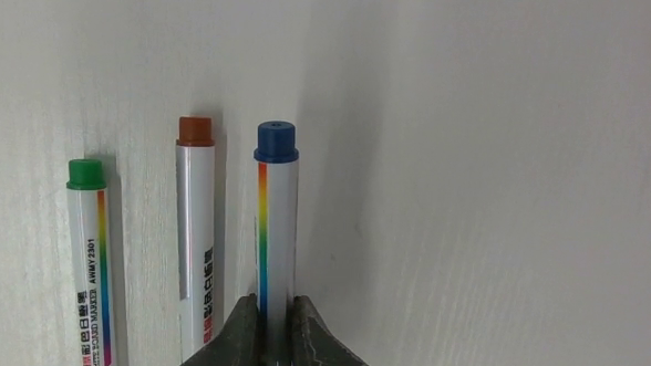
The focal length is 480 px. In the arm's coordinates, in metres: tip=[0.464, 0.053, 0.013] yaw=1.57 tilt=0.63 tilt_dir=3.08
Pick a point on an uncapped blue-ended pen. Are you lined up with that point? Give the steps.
Uncapped blue-ended pen: at (277, 229)
Going straight down, the gripper lands at: (275, 299)
Offset right in the picture ≈ 0.000 m
Offset up in the picture ≈ 0.028 m
Picture right, in the arm's axes = (cos(yaw), sin(yaw)) = (cos(1.57), sin(1.57)) = (0.001, 1.000)
Picture up, in the arm's axes = (-sin(yaw), cos(yaw)) = (-1.000, 0.001)
Move = offset right × picture right + offset up × picture up = 0.000 × (0.001, 1.000) + 0.028 × (-1.000, 0.001) = (-0.028, 0.000) m
New position = tip + move = (0.464, 0.053) + (-0.028, 0.000) = (0.436, 0.053) m
Distance to move = √((-0.028)² + 0.000²) = 0.028 m
Lined up (within 0.02 m)? 0.028 ≥ 0.02, so no
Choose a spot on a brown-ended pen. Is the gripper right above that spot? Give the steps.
Brown-ended pen: at (195, 232)
Going straight down, the gripper lands at: (275, 299)
Offset right in the picture ≈ -0.023 m
Offset up in the picture ≈ 0.024 m
Picture right, in the arm's axes = (cos(yaw), sin(yaw)) = (cos(1.57), sin(1.57)) = (0.001, 1.000)
Picture up, in the arm's axes = (-sin(yaw), cos(yaw)) = (-1.000, 0.001)
Move = offset right × picture right + offset up × picture up = -0.023 × (0.001, 1.000) + 0.024 × (-1.000, 0.001) = (-0.024, -0.023) m
New position = tip + move = (0.464, 0.053) + (-0.024, -0.023) = (0.440, 0.030) m
Distance to move = √((-0.024)² + (-0.023)²) = 0.033 m
Lined up (within 0.02 m)? 0.033 ≥ 0.02, so no
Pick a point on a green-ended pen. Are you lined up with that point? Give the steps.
Green-ended pen: at (88, 276)
Going straight down, the gripper lands at: (275, 299)
Offset right in the picture ≈ -0.055 m
Offset up in the picture ≈ 0.011 m
Picture right, in the arm's axes = (cos(yaw), sin(yaw)) = (cos(1.57), sin(1.57)) = (0.001, 1.000)
Picture up, in the arm's axes = (-sin(yaw), cos(yaw)) = (-1.000, 0.001)
Move = offset right × picture right + offset up × picture up = -0.055 × (0.001, 1.000) + 0.011 × (-1.000, 0.001) = (-0.011, -0.055) m
New position = tip + move = (0.464, 0.053) + (-0.011, -0.055) = (0.453, -0.002) m
Distance to move = √((-0.011)² + (-0.055)²) = 0.056 m
Lined up (within 0.02 m)? 0.056 ≥ 0.02, so no
